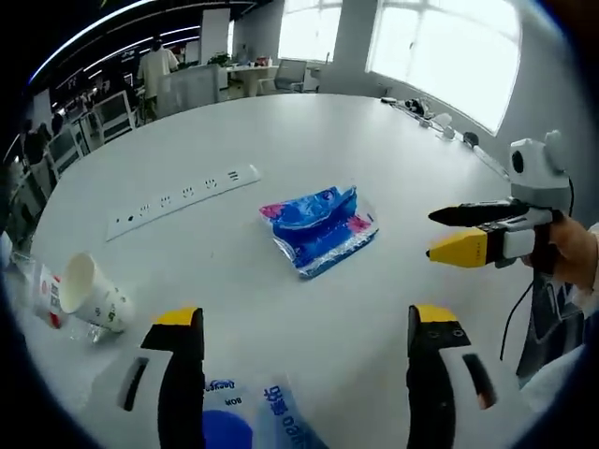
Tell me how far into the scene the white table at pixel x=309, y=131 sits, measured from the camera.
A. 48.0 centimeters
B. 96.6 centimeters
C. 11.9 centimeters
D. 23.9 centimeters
A

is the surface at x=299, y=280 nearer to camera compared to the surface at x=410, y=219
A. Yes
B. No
A

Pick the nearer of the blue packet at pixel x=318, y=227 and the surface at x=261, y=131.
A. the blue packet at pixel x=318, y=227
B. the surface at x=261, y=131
A

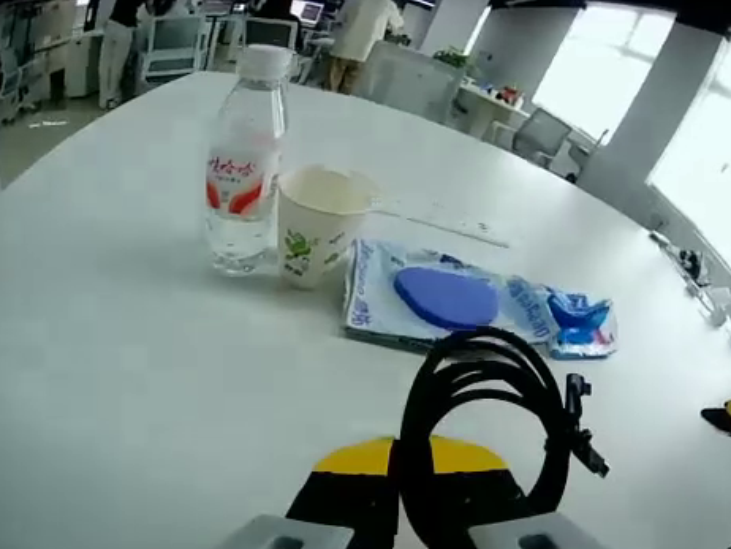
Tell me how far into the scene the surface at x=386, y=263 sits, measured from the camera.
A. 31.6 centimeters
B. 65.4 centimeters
A

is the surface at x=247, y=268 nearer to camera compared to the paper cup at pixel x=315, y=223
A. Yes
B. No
B

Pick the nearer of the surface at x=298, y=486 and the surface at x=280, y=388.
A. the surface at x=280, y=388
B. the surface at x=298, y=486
B

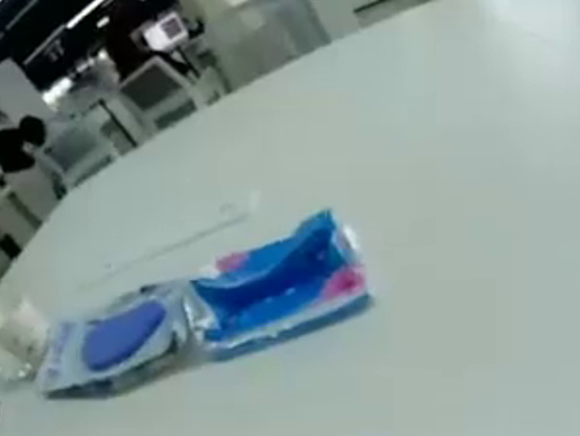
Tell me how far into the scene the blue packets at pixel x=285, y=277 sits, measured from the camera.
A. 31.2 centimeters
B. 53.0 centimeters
A

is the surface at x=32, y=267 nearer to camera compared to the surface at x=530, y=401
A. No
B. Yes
A

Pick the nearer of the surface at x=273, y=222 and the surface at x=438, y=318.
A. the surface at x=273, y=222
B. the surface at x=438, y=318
B

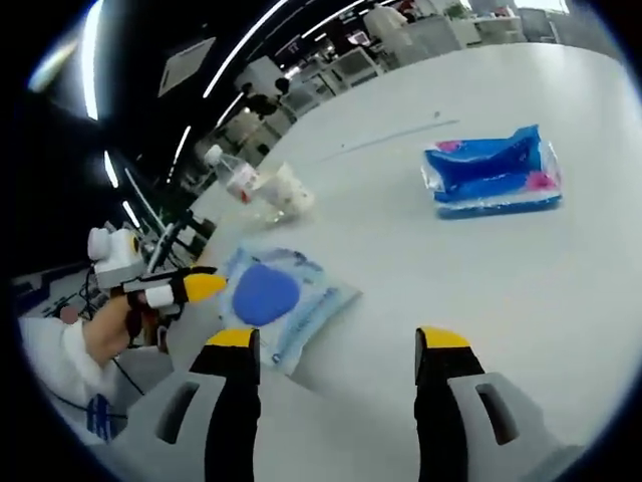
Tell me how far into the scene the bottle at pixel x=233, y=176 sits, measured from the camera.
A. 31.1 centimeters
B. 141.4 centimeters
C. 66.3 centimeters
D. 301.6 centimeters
A

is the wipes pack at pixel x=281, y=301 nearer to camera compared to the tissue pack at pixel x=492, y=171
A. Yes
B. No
B

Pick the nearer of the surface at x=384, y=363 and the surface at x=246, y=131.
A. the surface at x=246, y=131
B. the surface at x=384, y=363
B

